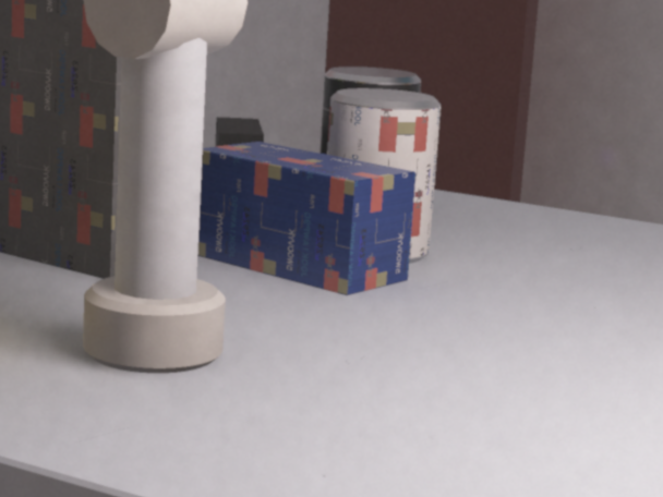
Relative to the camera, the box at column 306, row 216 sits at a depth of 0.93 m.
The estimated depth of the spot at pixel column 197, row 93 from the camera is 0.73 m.
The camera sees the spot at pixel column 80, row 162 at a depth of 0.91 m.
